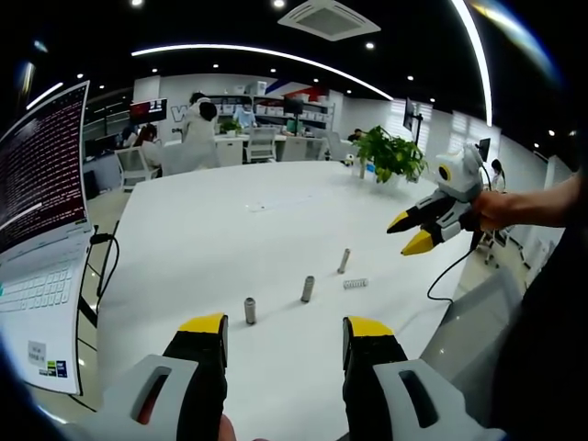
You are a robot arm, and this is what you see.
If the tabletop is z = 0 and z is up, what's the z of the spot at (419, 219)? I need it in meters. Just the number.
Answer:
0.166
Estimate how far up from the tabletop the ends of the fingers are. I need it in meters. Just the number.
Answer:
0.165
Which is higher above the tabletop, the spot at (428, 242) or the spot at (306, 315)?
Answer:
spot at (428, 242)
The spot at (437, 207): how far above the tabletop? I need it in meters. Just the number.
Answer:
0.195
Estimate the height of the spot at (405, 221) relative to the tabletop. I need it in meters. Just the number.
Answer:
0.155
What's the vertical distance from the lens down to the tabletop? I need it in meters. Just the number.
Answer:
0.274
